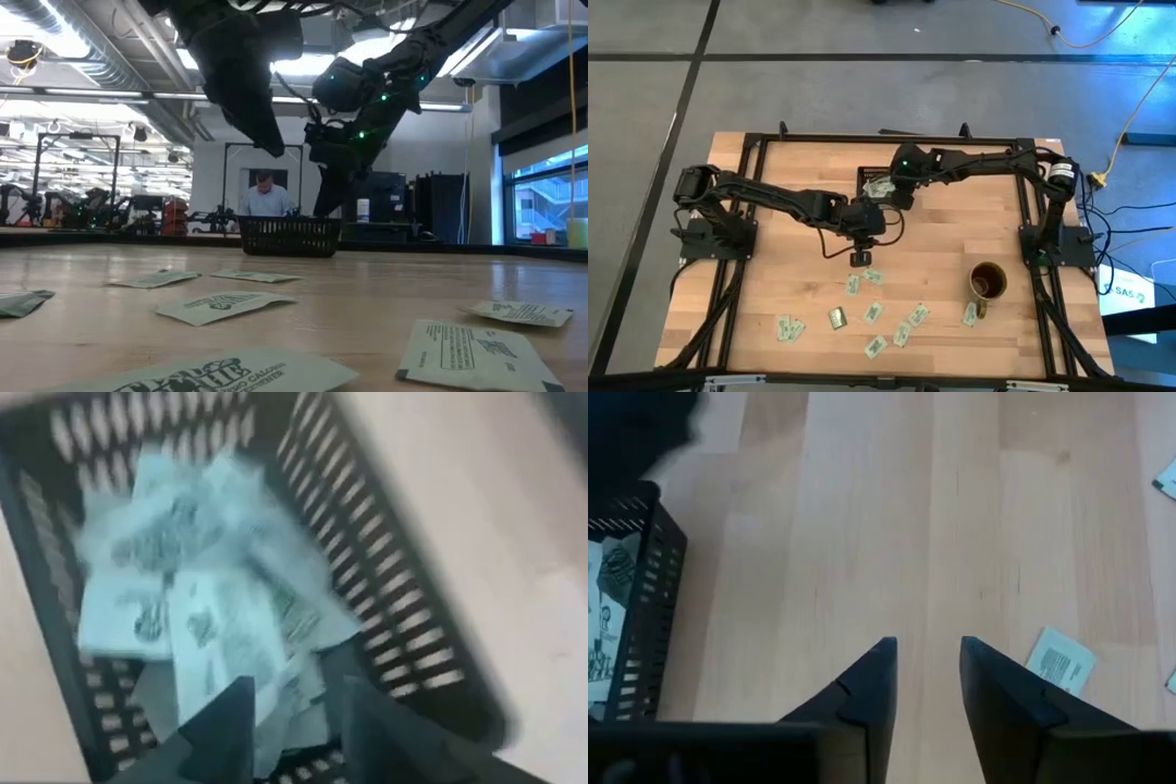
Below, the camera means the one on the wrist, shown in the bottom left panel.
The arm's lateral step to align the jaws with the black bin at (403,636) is four centimetres to the right.
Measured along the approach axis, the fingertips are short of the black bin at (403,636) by five centimetres.
